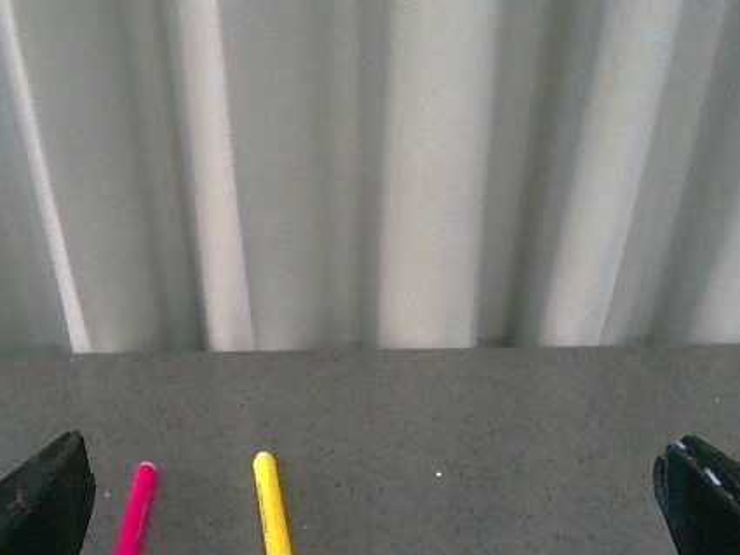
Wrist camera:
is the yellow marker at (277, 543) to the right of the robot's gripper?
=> nope
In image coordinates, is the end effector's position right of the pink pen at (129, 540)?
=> yep
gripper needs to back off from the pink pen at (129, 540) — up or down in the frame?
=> up
